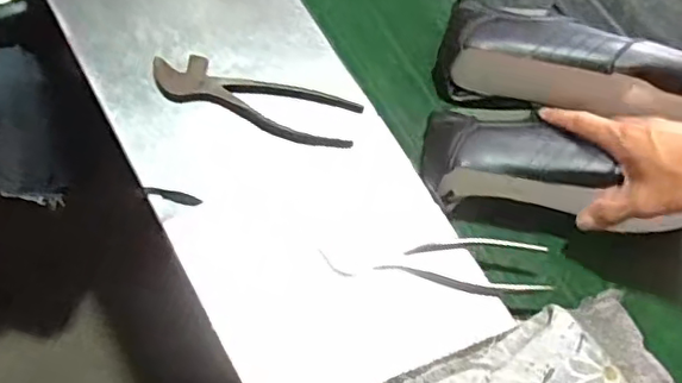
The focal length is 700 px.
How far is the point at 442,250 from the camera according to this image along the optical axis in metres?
0.603

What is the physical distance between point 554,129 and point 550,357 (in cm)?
21.6

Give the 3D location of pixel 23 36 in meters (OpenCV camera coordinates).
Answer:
(-0.388, -0.189, 0.845)

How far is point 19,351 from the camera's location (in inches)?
50.62

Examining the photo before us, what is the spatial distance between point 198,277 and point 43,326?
0.862 metres

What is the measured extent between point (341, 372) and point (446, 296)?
109 millimetres

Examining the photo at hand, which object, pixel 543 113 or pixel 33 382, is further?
pixel 33 382

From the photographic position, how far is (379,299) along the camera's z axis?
58.7 centimetres

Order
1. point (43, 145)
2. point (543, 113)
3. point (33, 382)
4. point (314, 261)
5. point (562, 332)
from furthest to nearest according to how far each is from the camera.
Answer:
point (33, 382)
point (43, 145)
point (543, 113)
point (314, 261)
point (562, 332)

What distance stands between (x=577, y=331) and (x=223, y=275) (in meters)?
0.281

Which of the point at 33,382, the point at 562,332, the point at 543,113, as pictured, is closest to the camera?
the point at 562,332

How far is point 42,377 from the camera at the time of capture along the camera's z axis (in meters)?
1.291

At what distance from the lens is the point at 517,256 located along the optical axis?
2.124ft

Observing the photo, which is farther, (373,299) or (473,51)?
(473,51)

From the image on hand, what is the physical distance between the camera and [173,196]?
616 millimetres

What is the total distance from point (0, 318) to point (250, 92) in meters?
0.882

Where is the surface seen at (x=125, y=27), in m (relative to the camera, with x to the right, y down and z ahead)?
(-0.211, -0.161, 0.681)

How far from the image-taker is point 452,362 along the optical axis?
55.2 centimetres

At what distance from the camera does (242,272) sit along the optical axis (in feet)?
1.887

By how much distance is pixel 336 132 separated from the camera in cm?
64.0

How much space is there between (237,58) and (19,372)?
0.911m

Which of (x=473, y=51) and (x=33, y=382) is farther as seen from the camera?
(x=33, y=382)

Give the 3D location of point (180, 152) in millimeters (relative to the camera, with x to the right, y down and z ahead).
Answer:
(-146, -35, 633)
